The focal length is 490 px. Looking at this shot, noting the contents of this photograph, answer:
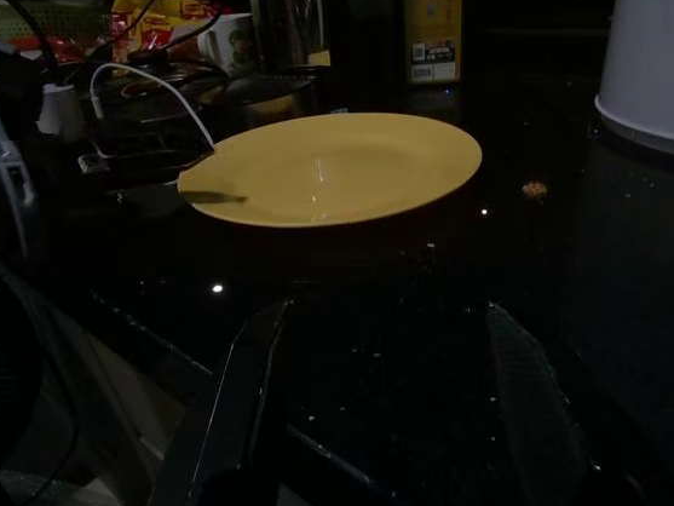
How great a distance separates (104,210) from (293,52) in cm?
27.9

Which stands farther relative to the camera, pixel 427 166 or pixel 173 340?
pixel 427 166

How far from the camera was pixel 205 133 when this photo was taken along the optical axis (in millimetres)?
410

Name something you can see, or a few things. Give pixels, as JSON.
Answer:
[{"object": "plate", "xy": [338, 166]}]

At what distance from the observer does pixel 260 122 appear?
1.560 ft

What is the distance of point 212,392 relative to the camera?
78 mm

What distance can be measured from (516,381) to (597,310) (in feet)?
0.472

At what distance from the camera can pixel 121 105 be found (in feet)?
1.784

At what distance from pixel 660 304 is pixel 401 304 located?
0.111 m

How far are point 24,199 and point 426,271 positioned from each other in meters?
0.202

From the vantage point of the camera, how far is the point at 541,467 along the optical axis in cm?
7.4

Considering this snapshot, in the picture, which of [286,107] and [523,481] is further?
[286,107]

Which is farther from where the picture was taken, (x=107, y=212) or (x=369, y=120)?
(x=369, y=120)

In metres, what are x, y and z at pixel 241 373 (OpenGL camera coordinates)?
(-0.016, -0.020, -0.081)

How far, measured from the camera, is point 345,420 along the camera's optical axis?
0.172 meters

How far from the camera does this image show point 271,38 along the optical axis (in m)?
0.523

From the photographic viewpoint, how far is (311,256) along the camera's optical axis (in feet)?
0.879

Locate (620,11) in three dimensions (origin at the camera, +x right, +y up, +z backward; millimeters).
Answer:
(215, 184, -366)
